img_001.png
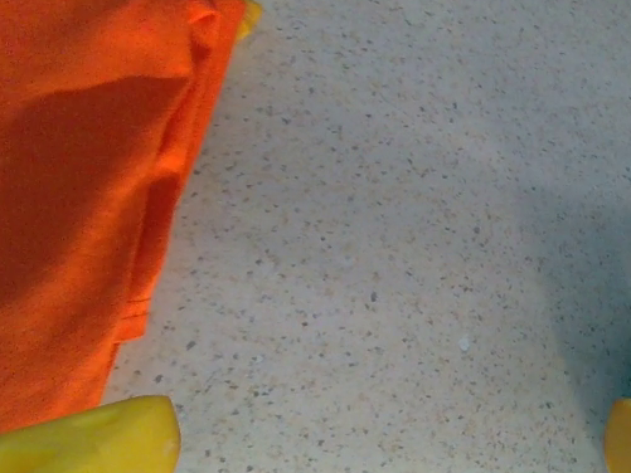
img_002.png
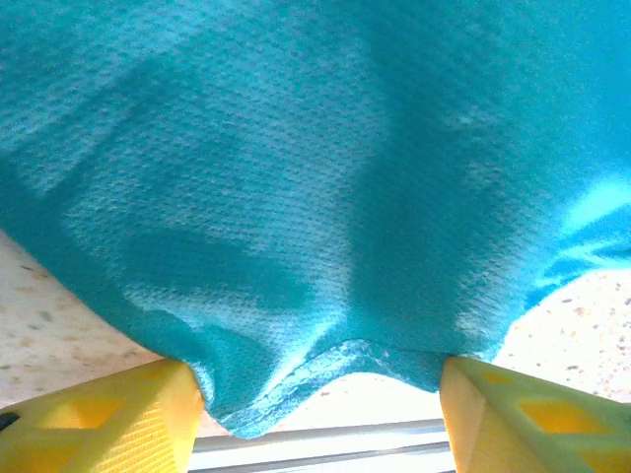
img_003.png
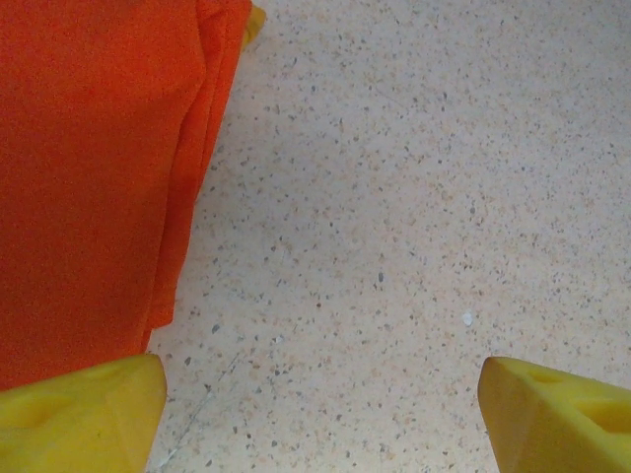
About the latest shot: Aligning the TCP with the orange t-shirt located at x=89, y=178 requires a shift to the left.
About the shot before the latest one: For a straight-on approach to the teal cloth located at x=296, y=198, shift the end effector 0.2 inches left and 1.8 inches up.
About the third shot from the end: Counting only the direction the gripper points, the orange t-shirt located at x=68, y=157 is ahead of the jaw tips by 4.0 inches.
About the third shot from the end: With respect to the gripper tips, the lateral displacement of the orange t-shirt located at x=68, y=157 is 4.6 inches left.
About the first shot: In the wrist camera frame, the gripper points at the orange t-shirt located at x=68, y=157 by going up.
